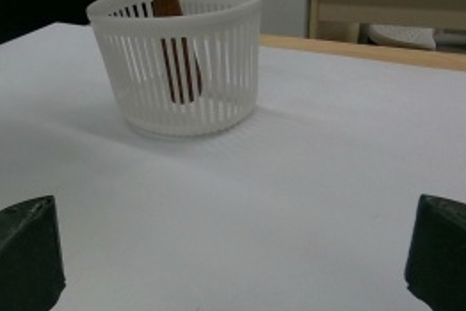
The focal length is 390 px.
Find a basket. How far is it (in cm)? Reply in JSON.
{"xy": [180, 59], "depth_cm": 26.8}
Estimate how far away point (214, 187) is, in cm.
25.9
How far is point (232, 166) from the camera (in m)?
0.276
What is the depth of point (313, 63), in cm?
40.4
